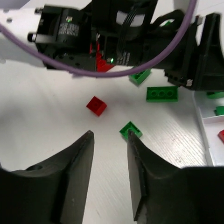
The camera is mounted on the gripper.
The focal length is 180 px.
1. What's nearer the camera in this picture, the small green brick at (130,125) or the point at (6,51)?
The point at (6,51).
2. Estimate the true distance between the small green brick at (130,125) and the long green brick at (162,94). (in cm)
9.4 cm.
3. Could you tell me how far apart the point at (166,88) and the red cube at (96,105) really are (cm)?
15.7 cm.
